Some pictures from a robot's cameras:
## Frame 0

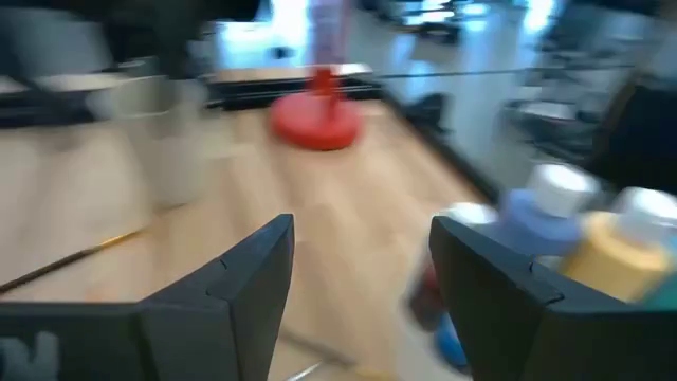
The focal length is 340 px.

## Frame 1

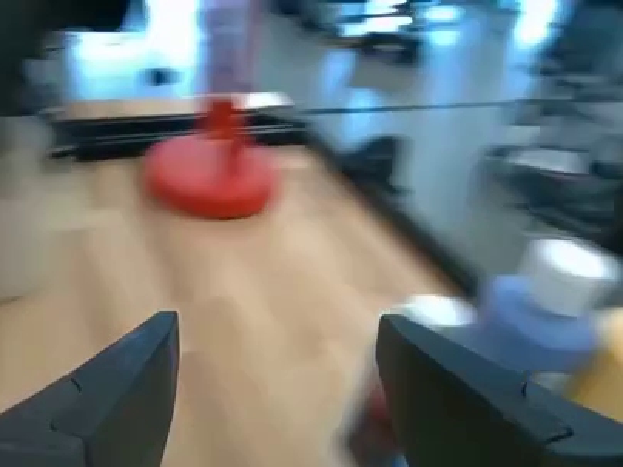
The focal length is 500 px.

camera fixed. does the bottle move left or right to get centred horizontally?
Left.

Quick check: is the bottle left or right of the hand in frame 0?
Right.

